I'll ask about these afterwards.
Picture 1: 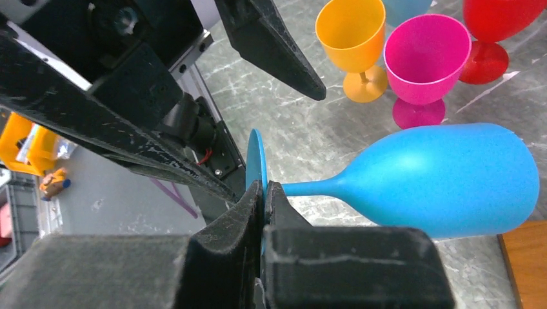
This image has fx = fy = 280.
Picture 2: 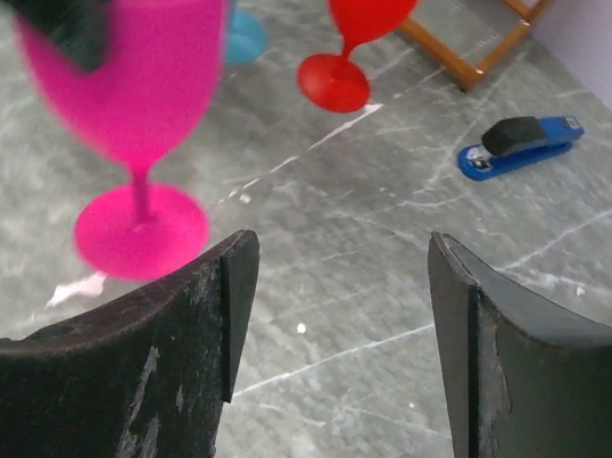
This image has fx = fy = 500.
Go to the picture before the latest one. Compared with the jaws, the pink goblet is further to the right in the image.
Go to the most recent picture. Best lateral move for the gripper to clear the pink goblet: right.
